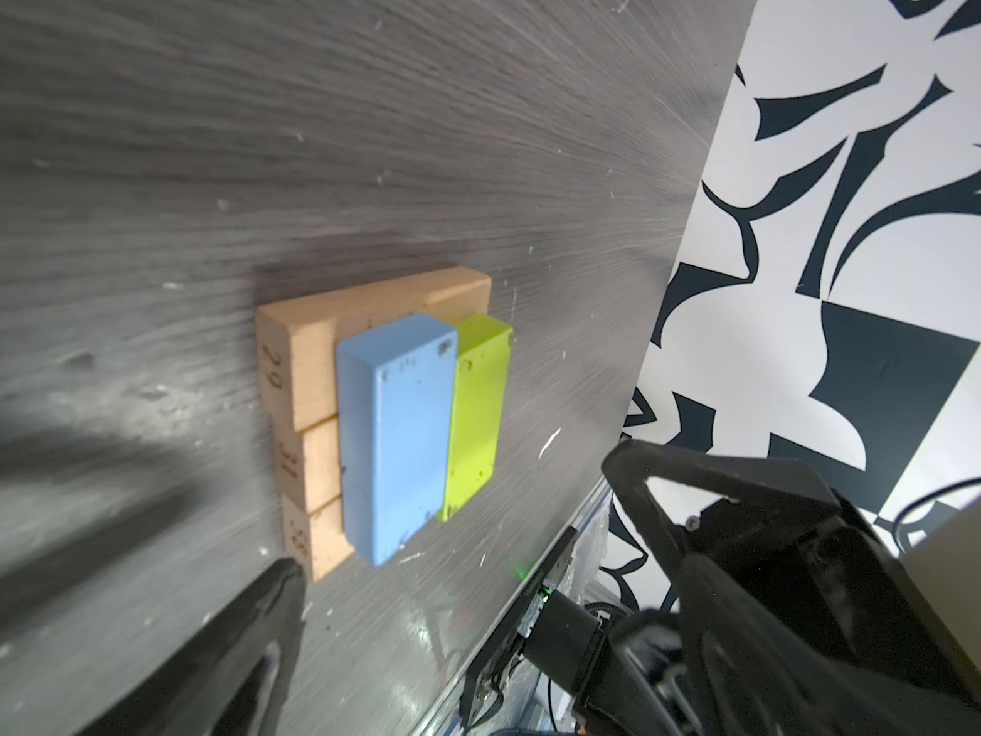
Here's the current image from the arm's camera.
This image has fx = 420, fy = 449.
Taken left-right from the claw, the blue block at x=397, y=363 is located 0.02 metres left.
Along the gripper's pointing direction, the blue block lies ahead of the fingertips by 0.02 metres.
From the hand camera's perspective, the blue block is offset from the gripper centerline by 0.04 metres up.
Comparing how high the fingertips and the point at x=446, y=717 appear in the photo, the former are higher.
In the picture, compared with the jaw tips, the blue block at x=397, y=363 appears higher.
